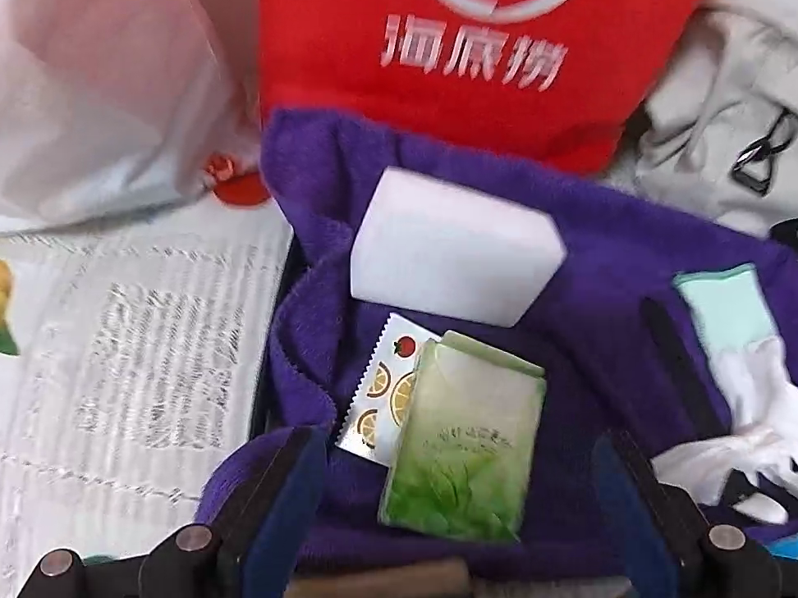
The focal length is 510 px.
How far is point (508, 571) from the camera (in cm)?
16.8
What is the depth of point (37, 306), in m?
0.20
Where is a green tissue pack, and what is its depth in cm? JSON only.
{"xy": [464, 453], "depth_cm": 18.3}
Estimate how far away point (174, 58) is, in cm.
19.6
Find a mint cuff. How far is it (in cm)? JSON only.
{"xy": [732, 310], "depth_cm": 29.8}
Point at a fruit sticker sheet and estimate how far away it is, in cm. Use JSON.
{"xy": [378, 387], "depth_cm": 21.4}
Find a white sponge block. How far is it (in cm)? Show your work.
Position in the image: (451, 252)
Edges: (360, 228), (548, 282)
Apparent span = √((548 - 360)² + (282 - 228)²) = 196 px
Physical span ≈ 8.6 cm
Distance = focal length × physical span / apparent span = 510 × 8.6 / 196 = 22.4 cm
